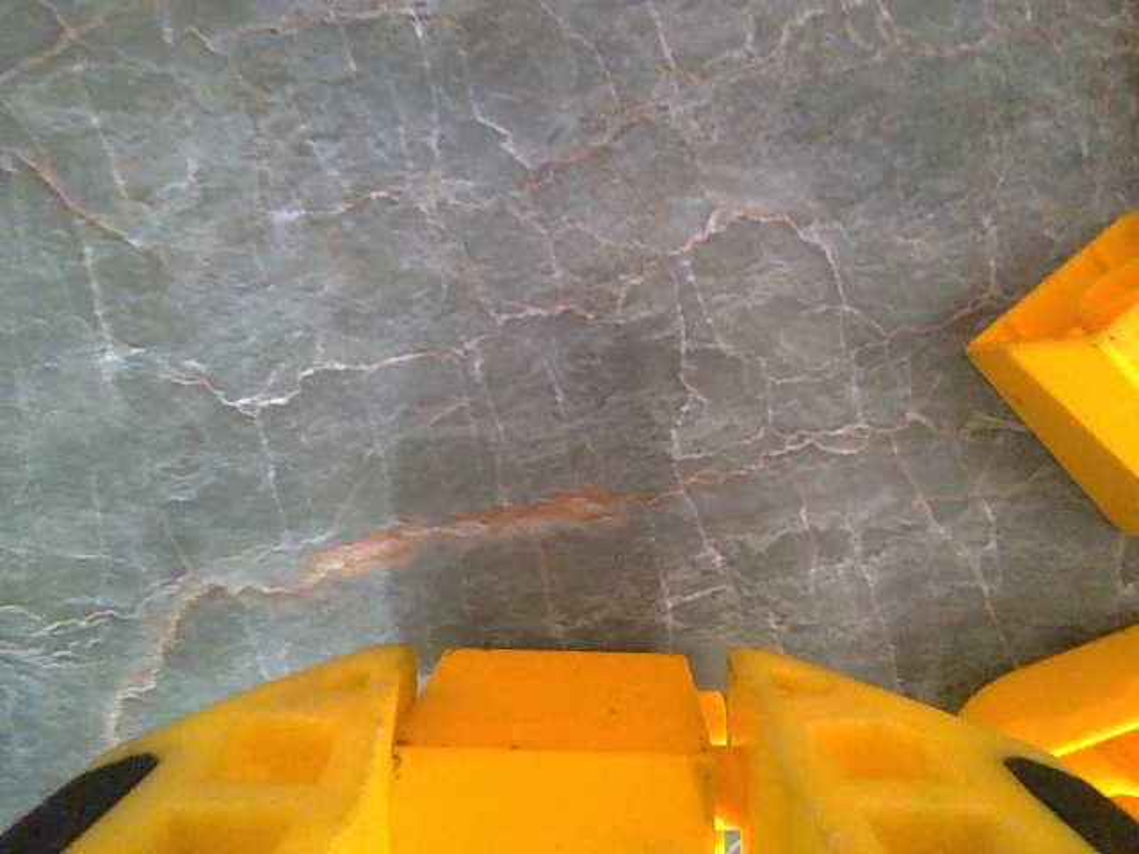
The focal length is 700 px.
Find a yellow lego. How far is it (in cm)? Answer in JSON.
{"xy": [524, 751], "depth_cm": 8.1}
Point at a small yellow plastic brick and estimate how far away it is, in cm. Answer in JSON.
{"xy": [1070, 703], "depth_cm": 9.6}
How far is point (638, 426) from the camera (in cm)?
11.2
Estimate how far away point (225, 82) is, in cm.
11.4
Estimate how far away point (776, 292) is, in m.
0.11
